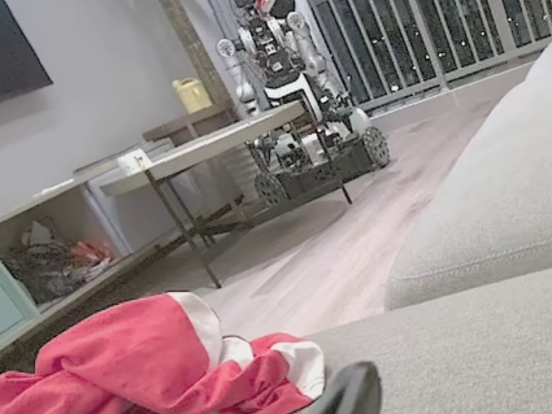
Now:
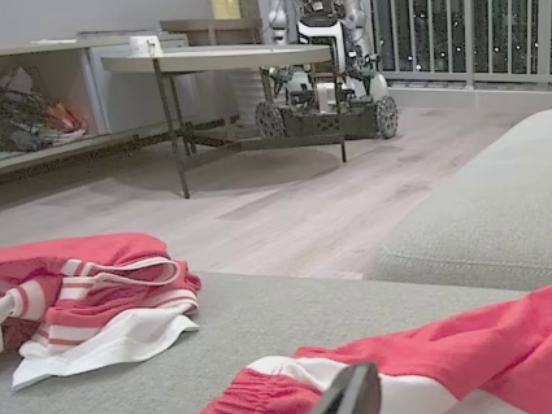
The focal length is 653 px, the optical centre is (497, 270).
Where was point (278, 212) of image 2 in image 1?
[308, 271]
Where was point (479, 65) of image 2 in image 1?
[447, 65]
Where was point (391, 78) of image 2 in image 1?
[369, 108]
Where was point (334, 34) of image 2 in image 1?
[301, 87]
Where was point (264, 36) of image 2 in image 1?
[239, 113]
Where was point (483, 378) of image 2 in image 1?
moved
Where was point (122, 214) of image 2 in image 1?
hidden
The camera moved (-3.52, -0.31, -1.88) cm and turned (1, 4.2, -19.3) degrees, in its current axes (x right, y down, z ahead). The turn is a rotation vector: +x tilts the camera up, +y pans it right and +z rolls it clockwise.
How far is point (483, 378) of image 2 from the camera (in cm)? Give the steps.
Same point in image 1: it moved, so can't triangulate
Estimated depth: about 28.3 cm
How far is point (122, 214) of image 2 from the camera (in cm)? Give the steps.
Same point in image 1: hidden, so can't triangulate
Estimated depth: about 204.3 cm
